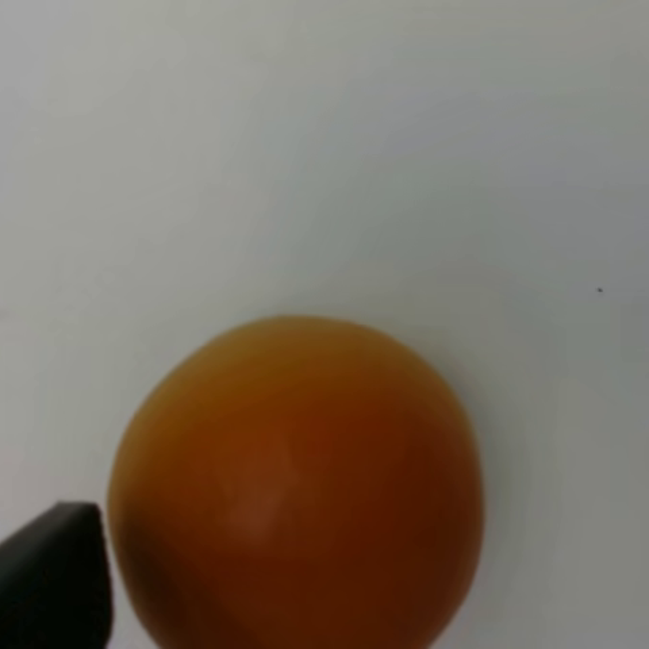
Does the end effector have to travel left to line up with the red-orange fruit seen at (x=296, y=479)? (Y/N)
Y
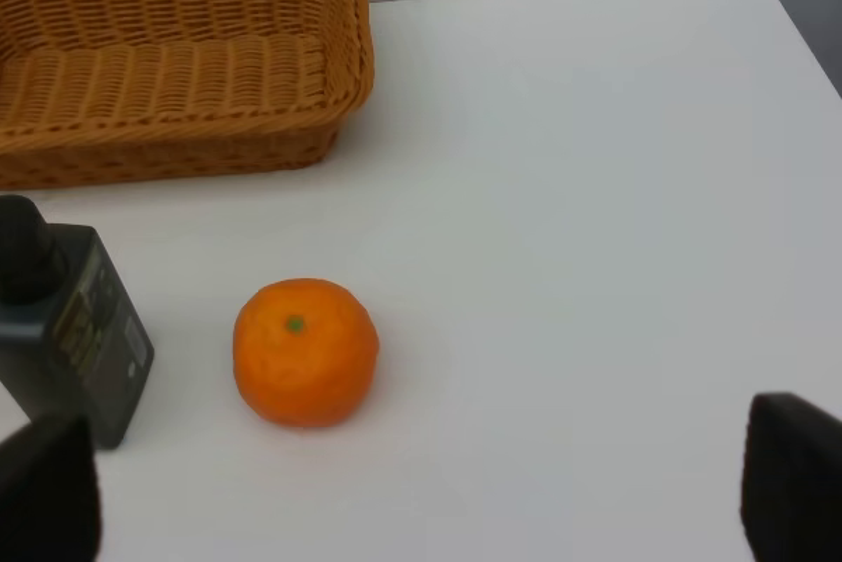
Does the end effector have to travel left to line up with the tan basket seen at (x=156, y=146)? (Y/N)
Y
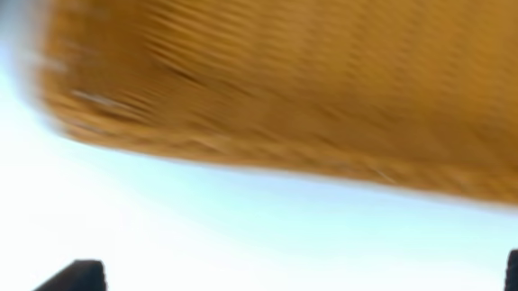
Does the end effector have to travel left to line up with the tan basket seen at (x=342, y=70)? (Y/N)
N
